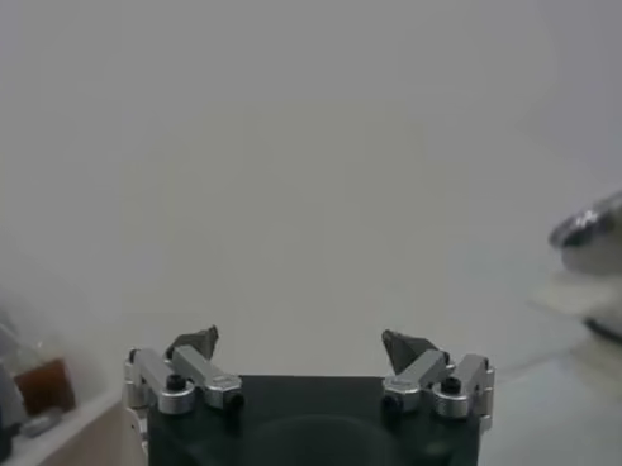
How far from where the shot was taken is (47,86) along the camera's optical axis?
671 mm

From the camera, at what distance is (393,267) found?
2.140 ft

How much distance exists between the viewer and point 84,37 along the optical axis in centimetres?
66.4

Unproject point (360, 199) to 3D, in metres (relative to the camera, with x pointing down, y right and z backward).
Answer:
(-0.052, 0.075, -0.651)

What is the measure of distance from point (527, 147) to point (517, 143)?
16 mm

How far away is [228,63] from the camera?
25.78 inches

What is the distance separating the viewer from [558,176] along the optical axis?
63.3 centimetres

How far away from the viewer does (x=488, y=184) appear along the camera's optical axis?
0.64 m

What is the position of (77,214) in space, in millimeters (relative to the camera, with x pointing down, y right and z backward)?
(-31, -393, -677)

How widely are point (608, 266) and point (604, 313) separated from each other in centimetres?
3.4

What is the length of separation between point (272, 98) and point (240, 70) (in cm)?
7.0

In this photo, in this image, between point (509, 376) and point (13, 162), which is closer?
point (509, 376)

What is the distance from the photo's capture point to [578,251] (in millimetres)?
322

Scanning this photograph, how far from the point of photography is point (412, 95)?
0.64 meters

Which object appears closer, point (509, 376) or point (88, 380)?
point (509, 376)

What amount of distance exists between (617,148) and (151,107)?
708 mm

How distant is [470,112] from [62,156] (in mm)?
659

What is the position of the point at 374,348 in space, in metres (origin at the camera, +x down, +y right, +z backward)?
(0.181, 0.098, -0.658)

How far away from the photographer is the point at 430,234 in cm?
64.7

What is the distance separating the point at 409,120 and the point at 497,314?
32.2cm
